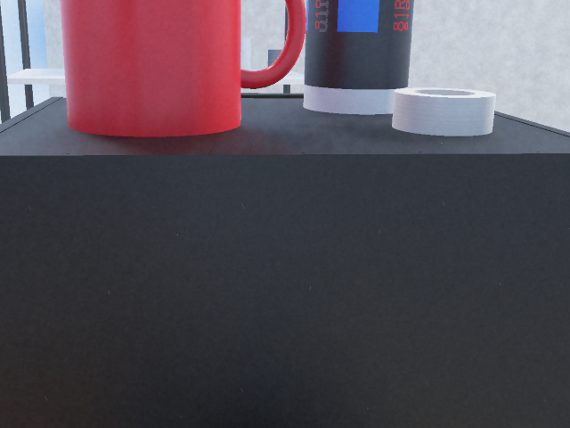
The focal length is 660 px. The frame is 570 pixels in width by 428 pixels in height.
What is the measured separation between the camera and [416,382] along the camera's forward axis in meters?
0.317

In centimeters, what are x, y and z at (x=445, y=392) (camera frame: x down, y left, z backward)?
(8.6, -7.7, -32.0)

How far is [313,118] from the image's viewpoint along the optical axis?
1.273ft

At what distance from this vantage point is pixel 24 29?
1.597m

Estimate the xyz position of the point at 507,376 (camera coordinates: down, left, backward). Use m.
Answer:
(0.078, -0.107, -0.322)

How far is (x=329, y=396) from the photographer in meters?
0.312

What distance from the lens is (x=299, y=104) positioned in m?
0.452

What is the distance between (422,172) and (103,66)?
15.4 cm

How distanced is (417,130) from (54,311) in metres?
0.195

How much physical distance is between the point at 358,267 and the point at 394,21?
0.176 metres

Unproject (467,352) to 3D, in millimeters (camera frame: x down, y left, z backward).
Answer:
(65, -86, -316)

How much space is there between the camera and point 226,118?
334 mm

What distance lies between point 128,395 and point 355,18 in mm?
247

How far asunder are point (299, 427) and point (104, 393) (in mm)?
93

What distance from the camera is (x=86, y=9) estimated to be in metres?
0.302

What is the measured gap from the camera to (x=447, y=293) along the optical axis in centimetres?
30.6

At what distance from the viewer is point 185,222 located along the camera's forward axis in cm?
28.0
